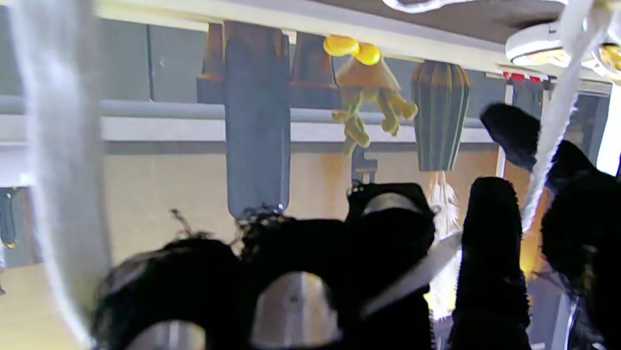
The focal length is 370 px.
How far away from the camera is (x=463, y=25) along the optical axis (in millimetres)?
365

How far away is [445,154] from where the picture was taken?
595 mm

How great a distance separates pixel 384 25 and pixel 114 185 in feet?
1.107

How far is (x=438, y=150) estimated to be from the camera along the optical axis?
0.589 meters

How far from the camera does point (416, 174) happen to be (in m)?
0.580

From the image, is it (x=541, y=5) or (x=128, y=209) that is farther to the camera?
(x=128, y=209)

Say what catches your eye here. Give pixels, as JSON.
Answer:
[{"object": "lace strand", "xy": [552, 135]}]

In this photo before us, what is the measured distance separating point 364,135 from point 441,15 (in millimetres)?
221

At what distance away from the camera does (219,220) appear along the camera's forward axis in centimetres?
46.9

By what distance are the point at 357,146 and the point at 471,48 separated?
0.645ft

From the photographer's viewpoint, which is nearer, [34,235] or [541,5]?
[541,5]

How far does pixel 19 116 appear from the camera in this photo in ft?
1.252

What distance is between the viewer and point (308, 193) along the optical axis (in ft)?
1.695

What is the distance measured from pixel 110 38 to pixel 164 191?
0.550ft

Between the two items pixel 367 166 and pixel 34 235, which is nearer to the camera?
pixel 34 235

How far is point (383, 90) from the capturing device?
1.755ft

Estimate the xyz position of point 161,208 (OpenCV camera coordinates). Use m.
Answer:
(-0.169, 0.039, 0.441)

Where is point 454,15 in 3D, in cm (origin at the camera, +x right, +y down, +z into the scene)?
(13.7, -15.0, 33.8)
